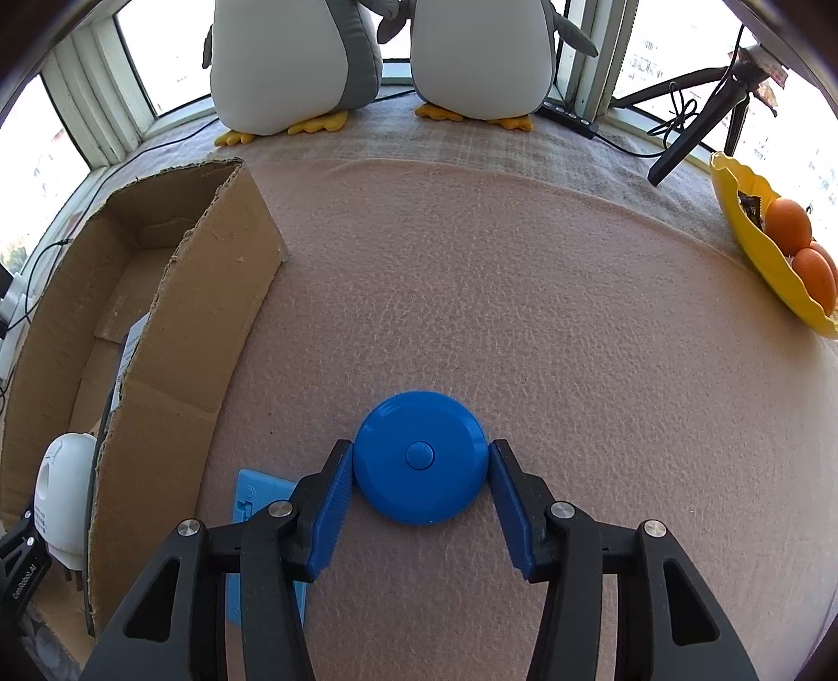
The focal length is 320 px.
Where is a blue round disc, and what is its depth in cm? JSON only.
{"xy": [420, 457], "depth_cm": 10.7}
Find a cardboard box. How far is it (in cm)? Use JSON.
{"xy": [187, 246], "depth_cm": 8.6}
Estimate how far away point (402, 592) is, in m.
0.103
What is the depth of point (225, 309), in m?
0.119
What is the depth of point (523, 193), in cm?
18.1
